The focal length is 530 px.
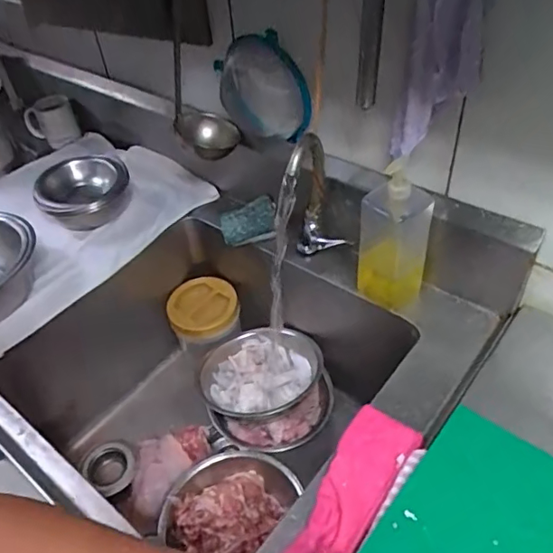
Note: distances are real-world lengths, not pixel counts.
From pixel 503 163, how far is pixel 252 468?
0.636m

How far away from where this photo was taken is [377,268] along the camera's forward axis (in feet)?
2.742

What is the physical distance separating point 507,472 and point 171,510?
527 mm

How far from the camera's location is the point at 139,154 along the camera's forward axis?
1124mm

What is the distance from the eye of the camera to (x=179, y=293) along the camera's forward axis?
1.115m

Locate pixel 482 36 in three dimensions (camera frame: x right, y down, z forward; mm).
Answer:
(233, -272, 598)

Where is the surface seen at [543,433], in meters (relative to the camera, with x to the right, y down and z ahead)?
(0.328, 0.192, 0.648)

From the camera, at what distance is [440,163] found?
29.05 inches

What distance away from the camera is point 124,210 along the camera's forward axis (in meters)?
1.016

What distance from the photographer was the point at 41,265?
95.1 cm

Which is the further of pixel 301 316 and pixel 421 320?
pixel 301 316

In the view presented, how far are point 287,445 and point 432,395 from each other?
0.333m

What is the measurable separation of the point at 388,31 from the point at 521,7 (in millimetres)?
147

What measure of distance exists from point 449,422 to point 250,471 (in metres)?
0.416

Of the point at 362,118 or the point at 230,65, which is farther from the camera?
the point at 230,65

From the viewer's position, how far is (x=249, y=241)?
97.7cm

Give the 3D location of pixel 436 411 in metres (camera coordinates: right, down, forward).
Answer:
(0.206, 0.174, 0.680)

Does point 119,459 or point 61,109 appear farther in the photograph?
point 61,109

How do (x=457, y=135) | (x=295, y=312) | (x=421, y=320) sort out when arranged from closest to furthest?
(x=457, y=135)
(x=421, y=320)
(x=295, y=312)

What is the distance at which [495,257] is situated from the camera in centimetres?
77.5

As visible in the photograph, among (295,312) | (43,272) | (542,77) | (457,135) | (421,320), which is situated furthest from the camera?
(295,312)

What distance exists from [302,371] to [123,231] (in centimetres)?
43.7

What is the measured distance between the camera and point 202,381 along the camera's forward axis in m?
1.028
